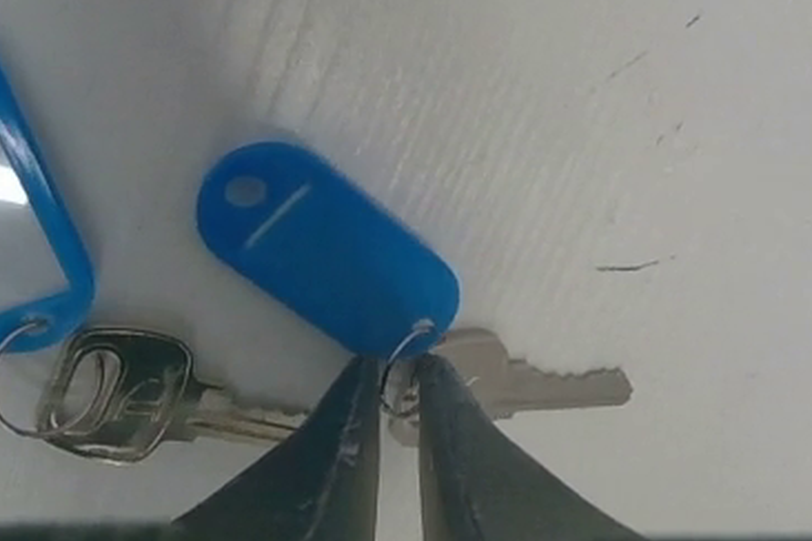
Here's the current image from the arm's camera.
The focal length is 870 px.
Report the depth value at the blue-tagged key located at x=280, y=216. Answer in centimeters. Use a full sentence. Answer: Relative to the camera, the blue-tagged key located at x=280, y=216 sits at a depth of 13.4 centimeters.
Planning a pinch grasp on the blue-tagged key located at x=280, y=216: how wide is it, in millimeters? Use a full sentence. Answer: The blue-tagged key located at x=280, y=216 has a width of 22 millimeters.
